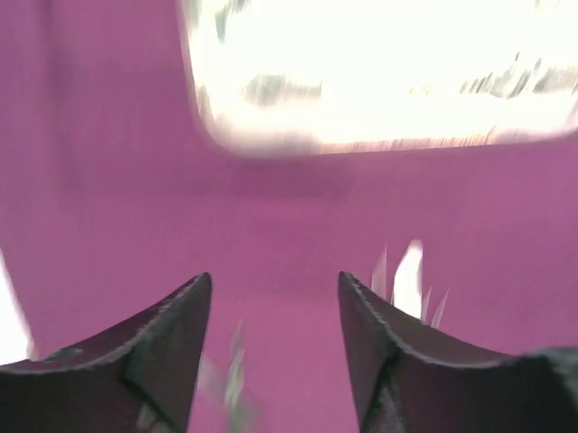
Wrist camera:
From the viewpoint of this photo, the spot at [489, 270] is 9.5 in away.
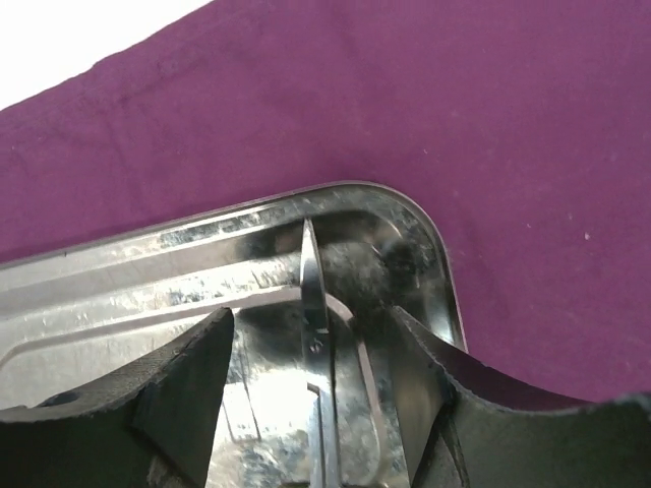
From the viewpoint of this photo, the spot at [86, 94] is 6.2 in away.
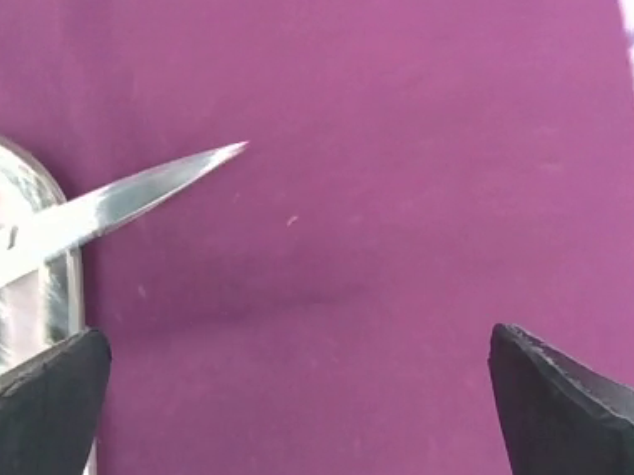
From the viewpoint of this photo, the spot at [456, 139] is 9.1 in away.
